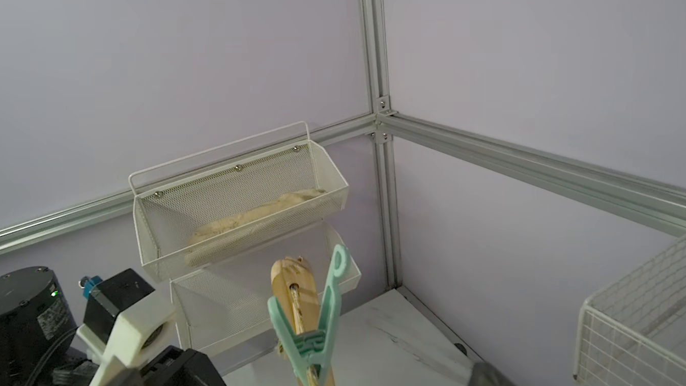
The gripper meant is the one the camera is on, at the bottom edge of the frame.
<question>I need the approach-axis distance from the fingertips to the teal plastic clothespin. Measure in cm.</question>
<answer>Roughly 5.5 cm</answer>
